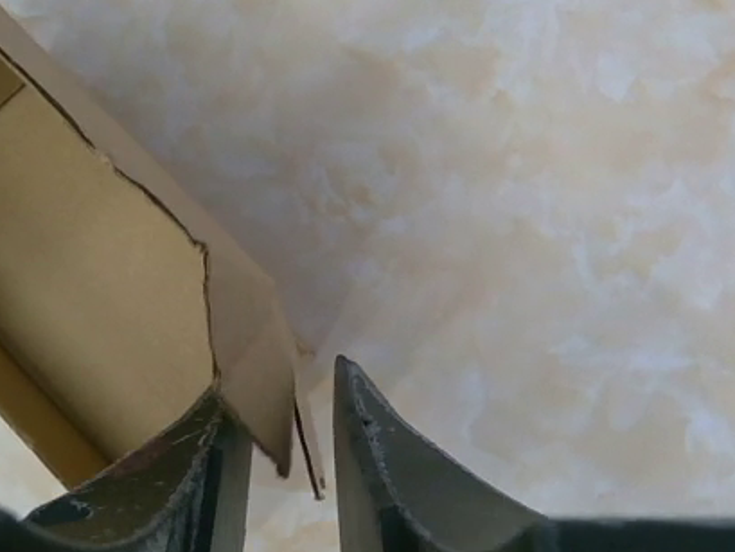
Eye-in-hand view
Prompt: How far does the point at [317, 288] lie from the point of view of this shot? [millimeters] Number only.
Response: 286

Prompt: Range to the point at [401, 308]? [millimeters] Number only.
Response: 284

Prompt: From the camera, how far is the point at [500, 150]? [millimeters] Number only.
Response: 293

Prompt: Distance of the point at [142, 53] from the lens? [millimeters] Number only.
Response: 303

